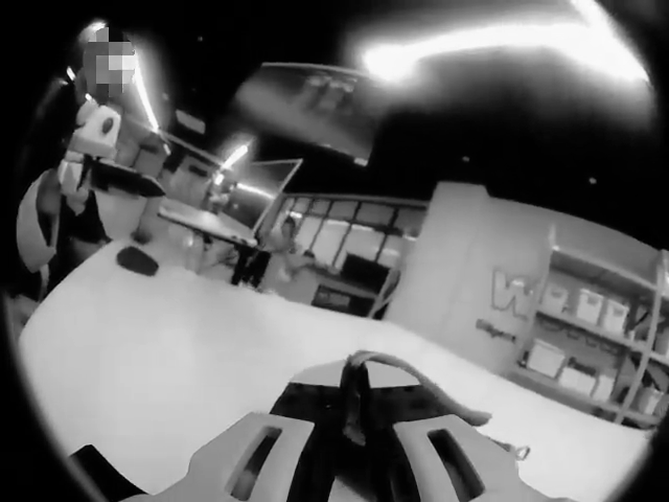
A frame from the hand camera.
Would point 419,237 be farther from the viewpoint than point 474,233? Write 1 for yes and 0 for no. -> 1
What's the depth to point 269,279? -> ~2.73 m.
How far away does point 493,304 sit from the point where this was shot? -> ~2.16 m.
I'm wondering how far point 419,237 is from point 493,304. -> ~1.34 m.
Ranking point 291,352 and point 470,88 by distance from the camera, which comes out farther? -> Point 470,88.
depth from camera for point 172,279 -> ~0.35 m.
